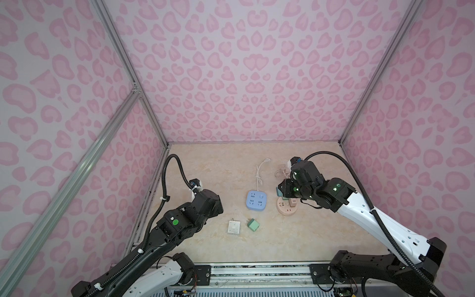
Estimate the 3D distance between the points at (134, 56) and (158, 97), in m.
0.212
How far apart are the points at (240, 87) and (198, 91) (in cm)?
22.8
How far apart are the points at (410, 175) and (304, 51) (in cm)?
70.5
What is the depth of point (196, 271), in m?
0.753
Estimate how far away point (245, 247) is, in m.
0.823
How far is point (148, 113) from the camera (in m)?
1.054
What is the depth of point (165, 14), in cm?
74.4
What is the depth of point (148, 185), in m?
1.080
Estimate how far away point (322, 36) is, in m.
0.806
